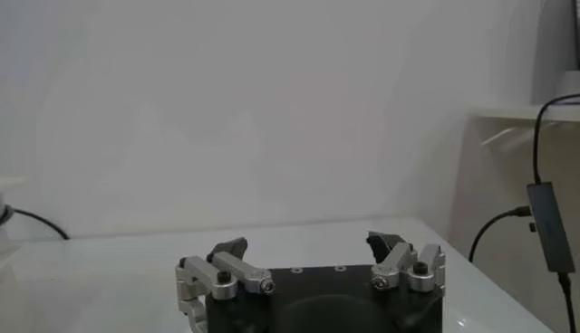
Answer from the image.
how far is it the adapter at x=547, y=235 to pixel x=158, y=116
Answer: ~62.9 cm
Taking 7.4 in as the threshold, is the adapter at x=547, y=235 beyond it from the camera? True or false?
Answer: True.
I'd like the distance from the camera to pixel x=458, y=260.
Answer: About 43.6 cm.
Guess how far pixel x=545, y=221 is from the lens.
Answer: Close to 37.5 cm.
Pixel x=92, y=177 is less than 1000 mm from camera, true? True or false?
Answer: True.
